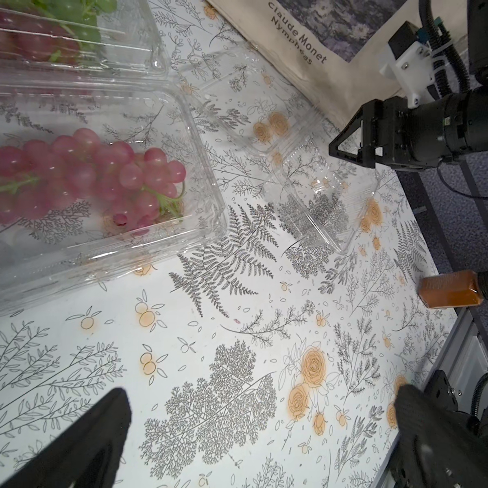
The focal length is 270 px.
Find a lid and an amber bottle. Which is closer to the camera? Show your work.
Lid: pixel (245, 97), depth ≈ 36.5 cm
Amber bottle: pixel (462, 288), depth ≈ 44.1 cm
Comparison: 36.5 < 44.1
Closer: lid
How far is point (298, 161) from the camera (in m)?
0.398
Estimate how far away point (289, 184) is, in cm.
37.4
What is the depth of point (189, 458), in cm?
22.6
